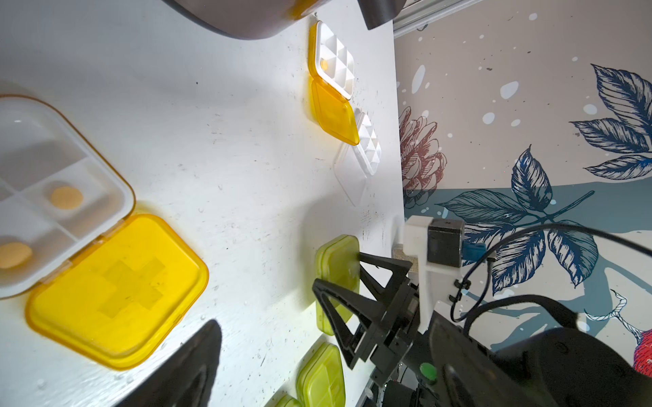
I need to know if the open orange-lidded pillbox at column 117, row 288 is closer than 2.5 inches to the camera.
No

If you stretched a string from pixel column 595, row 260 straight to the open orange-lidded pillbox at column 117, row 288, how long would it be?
~28.7 inches

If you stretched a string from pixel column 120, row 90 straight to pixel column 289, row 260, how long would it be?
It comes to 7.8 inches.

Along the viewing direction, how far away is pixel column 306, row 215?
About 11.4 inches.

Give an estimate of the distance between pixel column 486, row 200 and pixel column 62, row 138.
26.7 inches

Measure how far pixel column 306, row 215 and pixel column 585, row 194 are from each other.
Roughly 21.7 inches in a straight line.

